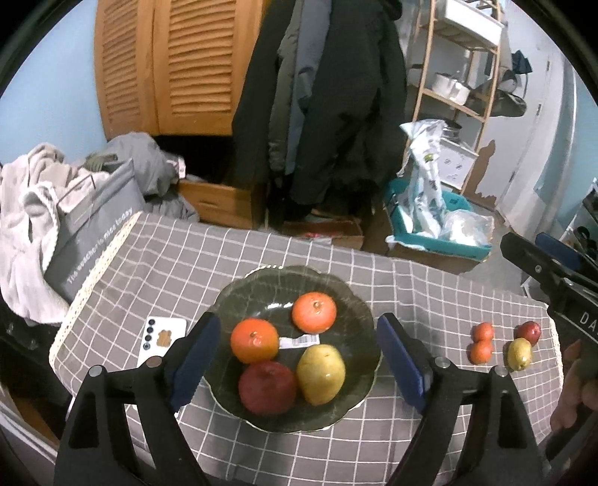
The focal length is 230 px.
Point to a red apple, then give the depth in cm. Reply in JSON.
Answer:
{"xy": [268, 387], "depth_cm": 21.5}

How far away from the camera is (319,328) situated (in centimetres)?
30.6

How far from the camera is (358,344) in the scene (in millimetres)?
305

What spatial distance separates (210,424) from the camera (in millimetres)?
216

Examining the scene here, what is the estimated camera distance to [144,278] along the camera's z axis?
35.2 cm

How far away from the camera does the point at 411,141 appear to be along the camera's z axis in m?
0.448

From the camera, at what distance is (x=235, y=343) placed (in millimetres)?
270

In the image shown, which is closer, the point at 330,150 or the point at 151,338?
the point at 151,338

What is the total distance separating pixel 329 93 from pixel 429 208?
1.373 feet

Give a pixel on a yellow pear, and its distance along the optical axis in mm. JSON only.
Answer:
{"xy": [321, 374], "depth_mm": 239}

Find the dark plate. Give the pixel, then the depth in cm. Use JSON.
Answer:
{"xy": [351, 299], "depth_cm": 33.1}

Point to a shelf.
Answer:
(467, 74)

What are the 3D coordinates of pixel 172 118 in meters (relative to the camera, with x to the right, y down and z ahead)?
(-0.432, -0.463, 0.609)

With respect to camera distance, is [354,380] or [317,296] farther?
[317,296]

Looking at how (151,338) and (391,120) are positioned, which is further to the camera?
(391,120)

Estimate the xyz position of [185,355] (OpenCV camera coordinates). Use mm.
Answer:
(-42, 39, 72)

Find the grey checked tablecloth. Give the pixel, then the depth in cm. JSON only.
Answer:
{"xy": [187, 261], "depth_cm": 39.2}

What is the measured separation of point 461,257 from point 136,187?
35.39 inches

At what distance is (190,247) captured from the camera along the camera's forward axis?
0.407 meters

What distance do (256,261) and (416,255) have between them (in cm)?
43.7

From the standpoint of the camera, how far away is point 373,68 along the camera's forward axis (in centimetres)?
39.9

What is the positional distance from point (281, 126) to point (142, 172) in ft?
1.490
